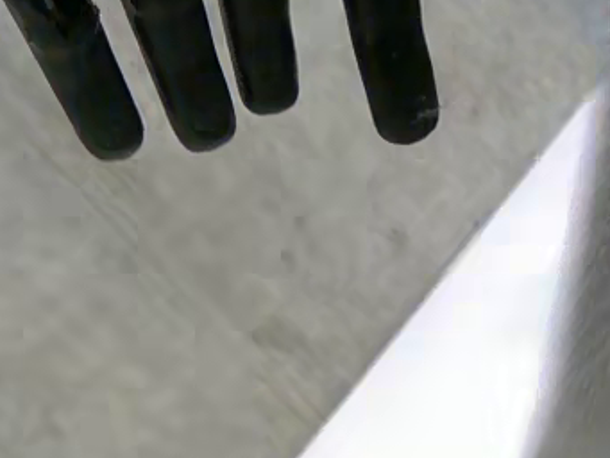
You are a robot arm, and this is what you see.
Question: What distance is the surface at (353,424) from the camera at in inches? Round it.
Answer: 27

Question: Quick one: depth of the surface at (385,308) in inches? Round it.
Answer: 31

Question: Check which of the surface at (154,389) and the surface at (351,97) is farther from the camera.
Answer: surface at (351,97)

